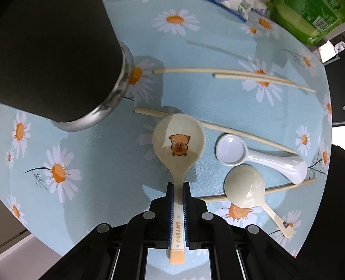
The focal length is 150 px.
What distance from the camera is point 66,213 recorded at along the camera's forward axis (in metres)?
0.123

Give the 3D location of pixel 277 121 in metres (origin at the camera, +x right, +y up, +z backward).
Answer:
(0.124, 0.024, -0.143)

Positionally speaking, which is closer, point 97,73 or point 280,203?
point 97,73

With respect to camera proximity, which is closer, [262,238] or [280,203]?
[262,238]

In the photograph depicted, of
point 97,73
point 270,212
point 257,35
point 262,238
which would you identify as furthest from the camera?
point 257,35

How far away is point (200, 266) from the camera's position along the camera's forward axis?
4.94 inches

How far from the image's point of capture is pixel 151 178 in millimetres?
132

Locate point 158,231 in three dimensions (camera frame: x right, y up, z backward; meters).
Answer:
(-0.008, -0.049, -0.068)

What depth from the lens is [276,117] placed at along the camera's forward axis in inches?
5.64

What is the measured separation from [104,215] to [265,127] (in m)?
0.195

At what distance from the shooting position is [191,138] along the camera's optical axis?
119 millimetres

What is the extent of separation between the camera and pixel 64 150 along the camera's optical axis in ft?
0.424

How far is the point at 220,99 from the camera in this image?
0.462ft

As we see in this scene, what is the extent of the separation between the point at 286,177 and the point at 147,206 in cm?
16.6

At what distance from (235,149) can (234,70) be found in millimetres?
90

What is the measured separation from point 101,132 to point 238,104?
0.462ft

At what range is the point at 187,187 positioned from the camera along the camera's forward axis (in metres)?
0.104
